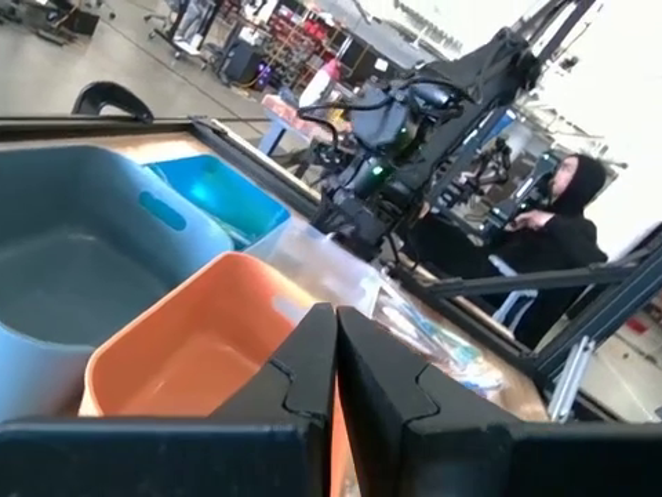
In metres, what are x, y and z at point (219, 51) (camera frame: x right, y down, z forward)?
(-1.228, -2.161, 4.825)

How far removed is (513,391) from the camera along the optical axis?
2.253 ft

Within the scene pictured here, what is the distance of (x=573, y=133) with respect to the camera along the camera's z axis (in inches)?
175.51

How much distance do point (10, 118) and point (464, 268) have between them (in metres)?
1.963

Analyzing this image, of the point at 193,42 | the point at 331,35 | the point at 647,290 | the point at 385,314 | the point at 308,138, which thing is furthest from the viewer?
the point at 193,42

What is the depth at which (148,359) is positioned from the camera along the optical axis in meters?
0.259

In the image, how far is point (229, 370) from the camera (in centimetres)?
34.2

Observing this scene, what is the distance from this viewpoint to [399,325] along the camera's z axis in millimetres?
606

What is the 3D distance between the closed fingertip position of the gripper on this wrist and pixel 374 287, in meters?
0.406

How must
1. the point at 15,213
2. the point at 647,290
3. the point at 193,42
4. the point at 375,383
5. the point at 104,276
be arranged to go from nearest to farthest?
the point at 375,383 → the point at 15,213 → the point at 104,276 → the point at 647,290 → the point at 193,42

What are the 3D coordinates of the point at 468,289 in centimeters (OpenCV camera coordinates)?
(22.6, 6.8, 76.8)

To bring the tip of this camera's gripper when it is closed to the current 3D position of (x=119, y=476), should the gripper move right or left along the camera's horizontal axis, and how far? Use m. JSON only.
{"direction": "left", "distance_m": 0.017}

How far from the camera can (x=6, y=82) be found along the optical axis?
2.488 m

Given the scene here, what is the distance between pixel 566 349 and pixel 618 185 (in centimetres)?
445.4

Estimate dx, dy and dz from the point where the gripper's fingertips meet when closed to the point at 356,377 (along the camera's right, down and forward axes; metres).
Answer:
(0.004, 0.003, -0.029)

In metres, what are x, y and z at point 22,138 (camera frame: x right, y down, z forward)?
(-0.316, -0.113, 0.429)

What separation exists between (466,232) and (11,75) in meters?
2.838

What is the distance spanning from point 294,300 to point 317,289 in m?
0.203

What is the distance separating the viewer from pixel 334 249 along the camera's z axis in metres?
0.537

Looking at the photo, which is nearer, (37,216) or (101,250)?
(37,216)

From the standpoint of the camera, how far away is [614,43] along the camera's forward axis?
13.599ft

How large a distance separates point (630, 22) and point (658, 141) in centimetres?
107.0

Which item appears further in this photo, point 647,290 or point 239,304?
point 647,290

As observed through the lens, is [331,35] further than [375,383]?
Yes

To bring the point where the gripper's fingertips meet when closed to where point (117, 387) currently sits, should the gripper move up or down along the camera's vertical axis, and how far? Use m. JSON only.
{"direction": "down", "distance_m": 0.055}

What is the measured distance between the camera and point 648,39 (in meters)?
4.071

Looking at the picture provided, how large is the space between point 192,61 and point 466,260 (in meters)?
4.410
